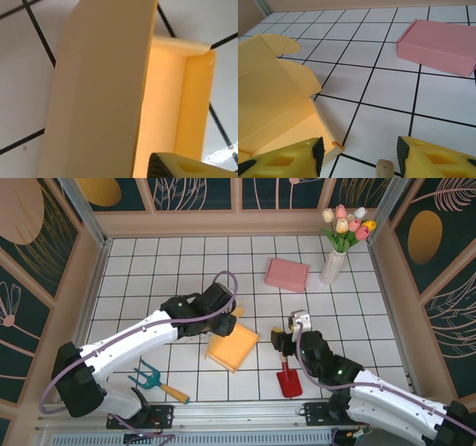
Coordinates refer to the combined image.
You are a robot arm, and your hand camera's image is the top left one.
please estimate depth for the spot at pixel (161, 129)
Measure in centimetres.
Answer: 26.7 cm.
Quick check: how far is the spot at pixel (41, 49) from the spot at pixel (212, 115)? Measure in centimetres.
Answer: 15.1 cm.
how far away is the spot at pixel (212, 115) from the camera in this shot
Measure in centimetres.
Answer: 27.7 cm.
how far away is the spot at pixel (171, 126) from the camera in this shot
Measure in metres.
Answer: 0.268 m.
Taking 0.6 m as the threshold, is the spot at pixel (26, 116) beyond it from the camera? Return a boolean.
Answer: False
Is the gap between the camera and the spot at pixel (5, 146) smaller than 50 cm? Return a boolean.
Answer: True
